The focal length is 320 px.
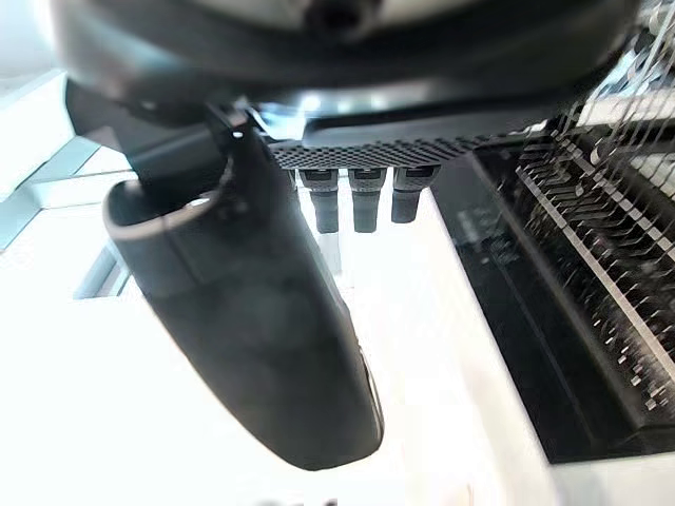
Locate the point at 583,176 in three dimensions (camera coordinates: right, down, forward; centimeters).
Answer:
(42.8, -14.3, 55.8)

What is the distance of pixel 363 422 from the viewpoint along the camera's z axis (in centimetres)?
7.6

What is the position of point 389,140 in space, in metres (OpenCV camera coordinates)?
(0.010, -0.023, 0.063)

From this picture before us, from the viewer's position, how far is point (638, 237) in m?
0.46

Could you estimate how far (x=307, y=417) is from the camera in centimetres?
6.9

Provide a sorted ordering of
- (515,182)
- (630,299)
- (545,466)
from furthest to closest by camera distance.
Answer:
(515,182)
(630,299)
(545,466)

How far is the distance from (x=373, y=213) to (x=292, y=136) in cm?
10.4

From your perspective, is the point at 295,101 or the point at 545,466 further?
the point at 545,466

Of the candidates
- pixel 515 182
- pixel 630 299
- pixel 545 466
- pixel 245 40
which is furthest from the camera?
pixel 515 182

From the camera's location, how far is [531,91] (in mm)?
47

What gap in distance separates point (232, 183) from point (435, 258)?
14.43 inches

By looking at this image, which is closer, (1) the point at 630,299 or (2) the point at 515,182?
(1) the point at 630,299

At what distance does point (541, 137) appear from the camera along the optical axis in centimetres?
64.9

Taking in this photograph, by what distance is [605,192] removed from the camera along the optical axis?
1.724 ft

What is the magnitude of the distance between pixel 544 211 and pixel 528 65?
22.48 inches

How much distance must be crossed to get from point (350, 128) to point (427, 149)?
0.095ft

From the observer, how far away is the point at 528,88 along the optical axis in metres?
0.05

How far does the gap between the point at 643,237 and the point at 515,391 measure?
370 millimetres

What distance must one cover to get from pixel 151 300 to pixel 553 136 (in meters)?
0.79

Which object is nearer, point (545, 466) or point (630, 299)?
point (545, 466)

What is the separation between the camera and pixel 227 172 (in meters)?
0.05

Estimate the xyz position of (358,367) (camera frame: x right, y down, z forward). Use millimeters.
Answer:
(4, 26, 74)

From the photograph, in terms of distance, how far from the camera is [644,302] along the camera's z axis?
39.4 centimetres
